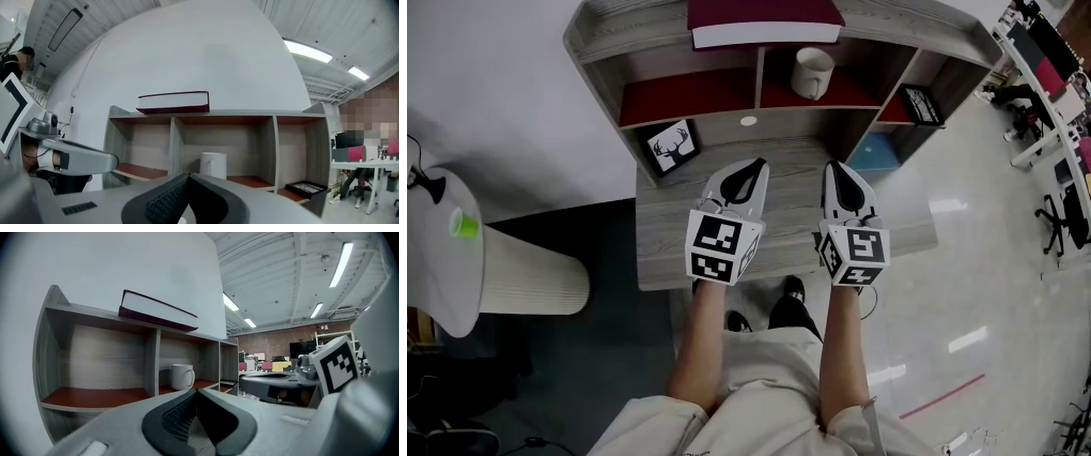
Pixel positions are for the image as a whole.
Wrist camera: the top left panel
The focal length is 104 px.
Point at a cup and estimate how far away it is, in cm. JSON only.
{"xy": [213, 165], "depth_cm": 27.7}
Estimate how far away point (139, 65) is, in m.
0.60
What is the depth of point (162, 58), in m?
0.57
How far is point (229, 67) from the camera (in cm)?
46.8
